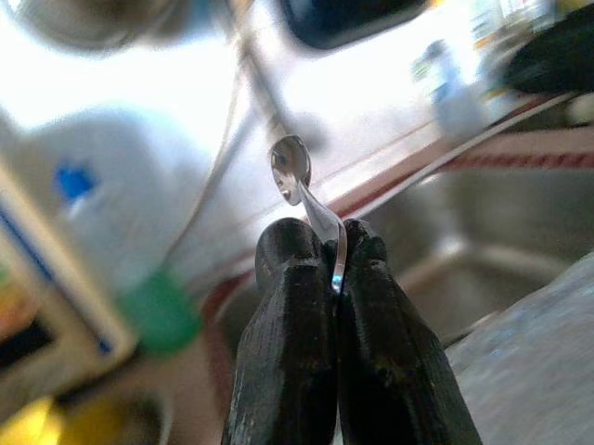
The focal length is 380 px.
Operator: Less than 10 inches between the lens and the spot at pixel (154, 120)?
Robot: no
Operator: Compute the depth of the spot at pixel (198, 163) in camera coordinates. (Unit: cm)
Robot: 52.8 centimeters
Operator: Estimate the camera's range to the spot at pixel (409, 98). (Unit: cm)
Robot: 62.7 centimeters
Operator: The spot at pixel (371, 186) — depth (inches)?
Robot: 23.3 inches
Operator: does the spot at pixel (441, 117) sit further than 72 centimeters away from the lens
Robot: no
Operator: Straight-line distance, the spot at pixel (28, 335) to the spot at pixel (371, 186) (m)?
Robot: 0.466 meters
